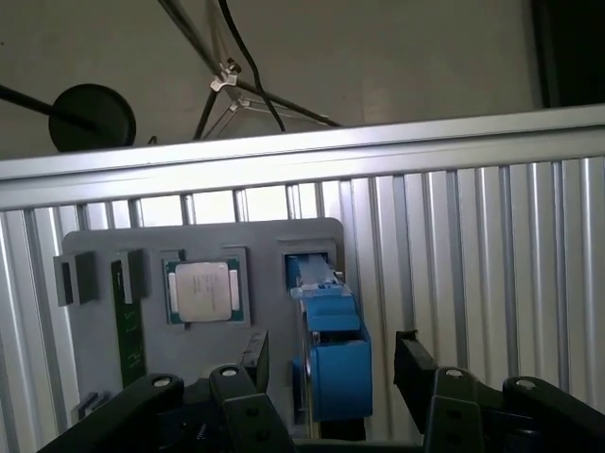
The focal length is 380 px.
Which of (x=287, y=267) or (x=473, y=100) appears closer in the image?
(x=287, y=267)

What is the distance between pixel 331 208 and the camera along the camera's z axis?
28.0cm

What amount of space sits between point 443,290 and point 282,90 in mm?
930

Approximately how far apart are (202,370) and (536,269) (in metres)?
0.266

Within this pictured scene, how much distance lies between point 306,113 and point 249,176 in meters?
0.832

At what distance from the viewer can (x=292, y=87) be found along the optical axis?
1.079m

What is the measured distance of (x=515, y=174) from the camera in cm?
28.1

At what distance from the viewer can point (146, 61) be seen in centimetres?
107.4

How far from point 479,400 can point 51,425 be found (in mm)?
326

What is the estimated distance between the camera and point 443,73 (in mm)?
1084

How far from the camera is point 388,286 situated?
0.283 m

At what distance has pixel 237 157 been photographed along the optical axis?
0.279m

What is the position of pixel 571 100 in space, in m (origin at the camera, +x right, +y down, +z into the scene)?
(0.733, -0.358, 1.006)

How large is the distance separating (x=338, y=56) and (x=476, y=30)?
411 mm

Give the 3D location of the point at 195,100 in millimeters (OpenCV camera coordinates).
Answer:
(-309, -381, 1081)

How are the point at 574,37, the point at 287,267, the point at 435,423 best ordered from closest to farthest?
1. the point at 435,423
2. the point at 287,267
3. the point at 574,37

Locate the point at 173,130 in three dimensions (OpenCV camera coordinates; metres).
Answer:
(-0.373, -0.295, 1.087)

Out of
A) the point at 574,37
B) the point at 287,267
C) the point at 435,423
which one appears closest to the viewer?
the point at 435,423

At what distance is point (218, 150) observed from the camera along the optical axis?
0.278 meters

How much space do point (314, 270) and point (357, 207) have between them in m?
0.097

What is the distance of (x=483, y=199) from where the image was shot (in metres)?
0.281

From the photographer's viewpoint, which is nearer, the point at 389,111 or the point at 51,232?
the point at 51,232

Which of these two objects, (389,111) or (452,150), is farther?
(389,111)
